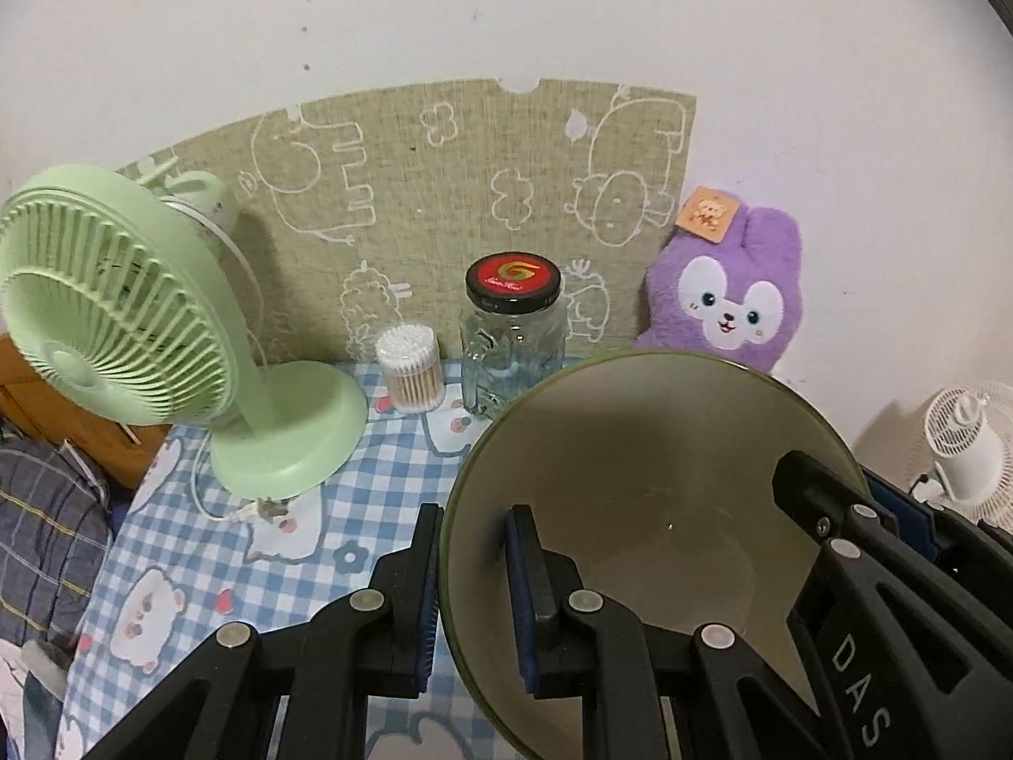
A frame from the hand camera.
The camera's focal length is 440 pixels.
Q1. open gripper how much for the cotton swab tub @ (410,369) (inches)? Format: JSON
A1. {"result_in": 2.1}

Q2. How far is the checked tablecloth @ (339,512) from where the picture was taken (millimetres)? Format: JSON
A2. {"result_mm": 347}

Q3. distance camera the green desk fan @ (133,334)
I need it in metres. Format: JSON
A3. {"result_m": 0.169}

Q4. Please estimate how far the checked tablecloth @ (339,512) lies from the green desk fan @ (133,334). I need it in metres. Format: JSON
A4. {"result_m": 0.226}

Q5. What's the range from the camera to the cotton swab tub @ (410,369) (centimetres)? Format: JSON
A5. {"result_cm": 37.4}

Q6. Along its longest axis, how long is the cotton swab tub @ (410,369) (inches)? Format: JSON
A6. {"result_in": 3.4}

